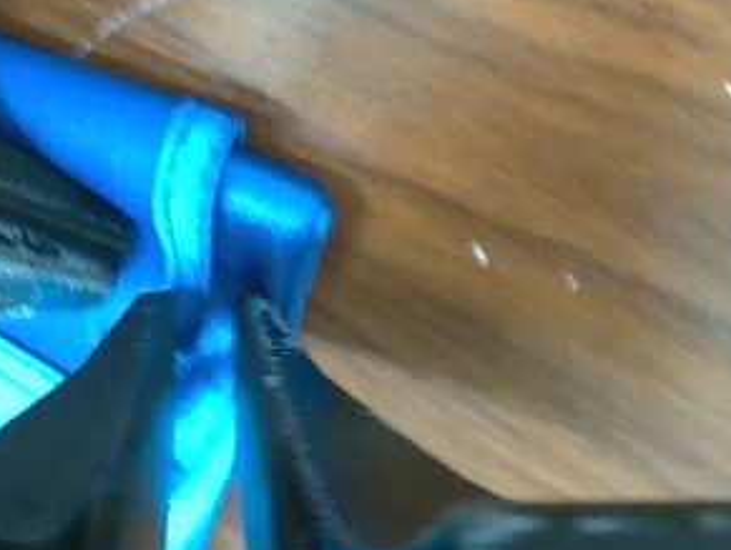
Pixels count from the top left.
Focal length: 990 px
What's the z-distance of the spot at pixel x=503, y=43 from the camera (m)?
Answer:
About 0.117m.
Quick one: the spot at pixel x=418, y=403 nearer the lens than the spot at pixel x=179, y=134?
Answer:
no
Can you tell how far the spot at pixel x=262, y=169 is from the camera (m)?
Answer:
The depth is 0.133m.
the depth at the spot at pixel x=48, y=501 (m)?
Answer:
It's about 0.073m away.
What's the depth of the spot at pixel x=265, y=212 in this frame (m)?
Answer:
Around 0.132m.
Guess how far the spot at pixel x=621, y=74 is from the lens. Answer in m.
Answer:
It's about 0.115m away.
